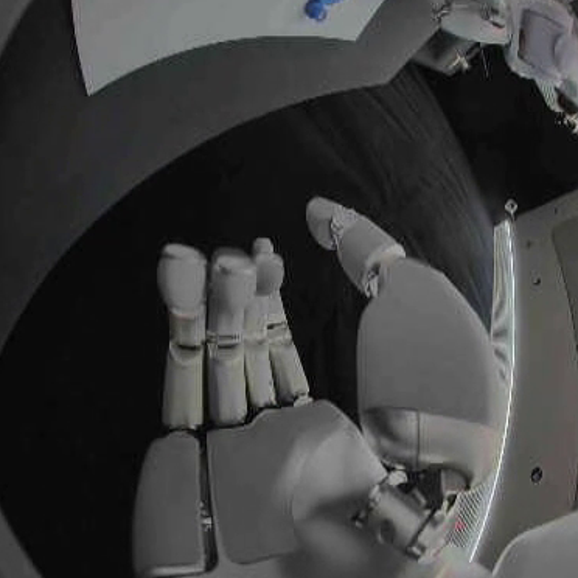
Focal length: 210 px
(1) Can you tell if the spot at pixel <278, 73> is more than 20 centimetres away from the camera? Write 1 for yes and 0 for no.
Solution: 1
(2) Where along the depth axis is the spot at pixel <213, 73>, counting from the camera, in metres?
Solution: ~0.180 metres
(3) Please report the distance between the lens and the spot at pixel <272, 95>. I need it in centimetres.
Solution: ~29.4 centimetres
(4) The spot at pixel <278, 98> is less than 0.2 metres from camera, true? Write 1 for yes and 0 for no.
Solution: 0
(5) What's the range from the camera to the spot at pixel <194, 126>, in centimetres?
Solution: ~23.1 centimetres
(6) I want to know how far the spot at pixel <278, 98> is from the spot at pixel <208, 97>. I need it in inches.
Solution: ~6.1 inches
